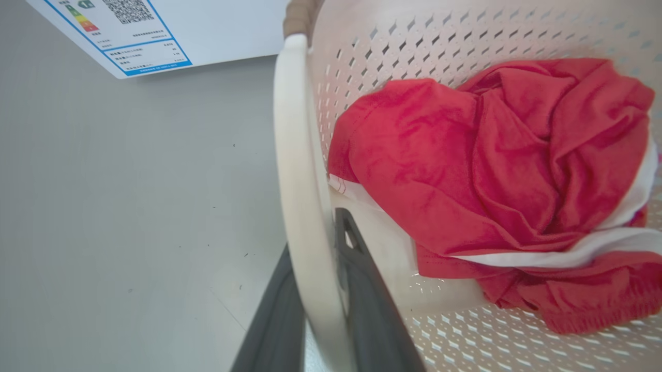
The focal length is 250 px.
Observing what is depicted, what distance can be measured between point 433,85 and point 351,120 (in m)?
0.074

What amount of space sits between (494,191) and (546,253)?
55 mm

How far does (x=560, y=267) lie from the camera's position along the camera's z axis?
16.7 centimetres

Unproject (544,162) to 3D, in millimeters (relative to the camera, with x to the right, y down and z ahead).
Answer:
(164, -26, 189)

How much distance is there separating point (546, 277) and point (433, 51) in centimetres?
19.0

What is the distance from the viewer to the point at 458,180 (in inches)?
8.10

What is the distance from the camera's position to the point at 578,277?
0.163 meters

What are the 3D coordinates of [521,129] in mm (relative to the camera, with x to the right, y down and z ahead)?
(145, -51, 189)

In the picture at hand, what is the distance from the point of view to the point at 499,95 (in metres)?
0.199

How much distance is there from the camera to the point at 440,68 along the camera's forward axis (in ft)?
0.701

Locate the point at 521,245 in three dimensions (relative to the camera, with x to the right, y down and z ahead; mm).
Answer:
(138, 35, 180)

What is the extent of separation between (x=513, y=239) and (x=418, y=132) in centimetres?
10.7

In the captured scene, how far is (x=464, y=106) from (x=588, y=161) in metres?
0.094

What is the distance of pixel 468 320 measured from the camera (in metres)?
0.186

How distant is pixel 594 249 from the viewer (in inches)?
6.20

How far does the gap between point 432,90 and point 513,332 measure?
0.193 meters

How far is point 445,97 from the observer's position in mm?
210

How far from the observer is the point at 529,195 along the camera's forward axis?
18.8cm
